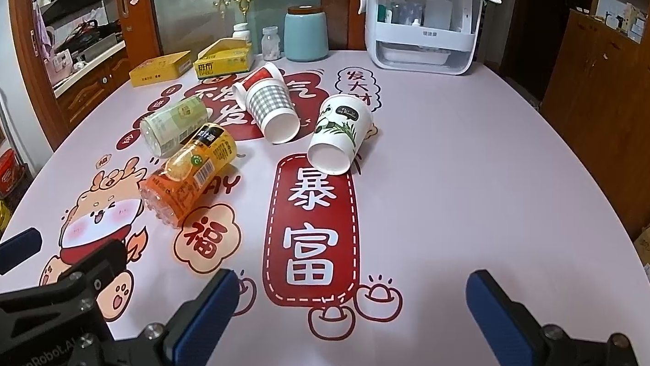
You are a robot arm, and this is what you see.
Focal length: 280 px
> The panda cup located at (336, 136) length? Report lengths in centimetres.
10.7 cm
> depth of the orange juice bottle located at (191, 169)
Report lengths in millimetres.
270 mm
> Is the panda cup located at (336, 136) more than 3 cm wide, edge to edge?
Yes
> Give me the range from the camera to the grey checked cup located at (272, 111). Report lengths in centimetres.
35.1 cm
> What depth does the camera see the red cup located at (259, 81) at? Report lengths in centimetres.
38.0 cm
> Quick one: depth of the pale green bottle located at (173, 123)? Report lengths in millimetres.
345 mm
